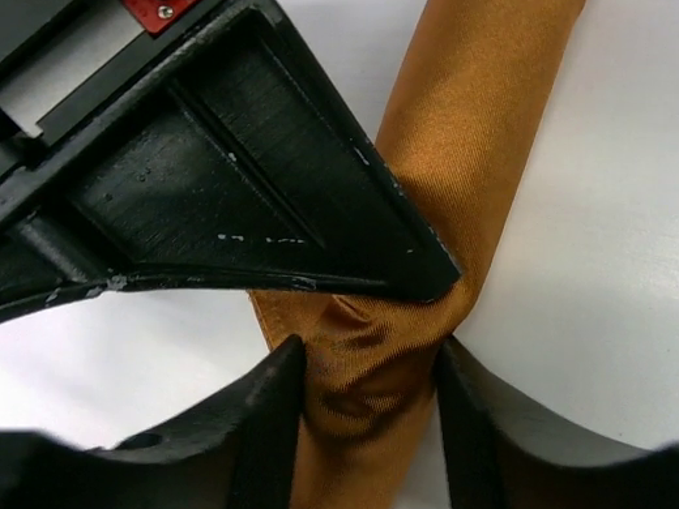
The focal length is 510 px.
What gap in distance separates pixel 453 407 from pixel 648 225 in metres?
0.067

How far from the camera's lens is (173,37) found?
91mm

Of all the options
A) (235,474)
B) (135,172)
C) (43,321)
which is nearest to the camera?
(235,474)

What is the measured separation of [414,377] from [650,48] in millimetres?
106

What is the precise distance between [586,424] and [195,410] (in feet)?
0.319

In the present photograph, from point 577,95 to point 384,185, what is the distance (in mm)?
67

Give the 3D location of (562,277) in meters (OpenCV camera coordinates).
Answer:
(0.060, 0.006, 0.134)

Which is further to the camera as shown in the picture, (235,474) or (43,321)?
(43,321)

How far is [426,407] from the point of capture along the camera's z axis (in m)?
0.144

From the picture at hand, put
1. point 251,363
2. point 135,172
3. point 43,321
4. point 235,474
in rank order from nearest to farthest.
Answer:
point 235,474
point 135,172
point 251,363
point 43,321

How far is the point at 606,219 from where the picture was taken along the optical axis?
12.9 centimetres

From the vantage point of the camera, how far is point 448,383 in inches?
4.97

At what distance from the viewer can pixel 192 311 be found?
217 millimetres

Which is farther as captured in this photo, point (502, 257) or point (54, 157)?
point (502, 257)

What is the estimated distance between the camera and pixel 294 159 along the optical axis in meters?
0.105

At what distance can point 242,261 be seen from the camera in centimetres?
11.1

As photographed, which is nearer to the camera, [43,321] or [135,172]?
[135,172]

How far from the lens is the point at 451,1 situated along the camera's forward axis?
0.134m

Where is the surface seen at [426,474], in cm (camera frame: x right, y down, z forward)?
(2.6, 6.7, 15.0)

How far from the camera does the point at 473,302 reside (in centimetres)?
14.2

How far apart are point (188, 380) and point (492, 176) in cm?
15.1

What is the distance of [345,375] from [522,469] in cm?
7.7

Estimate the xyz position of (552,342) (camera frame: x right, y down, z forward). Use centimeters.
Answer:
(5.8, 2.4, 13.4)
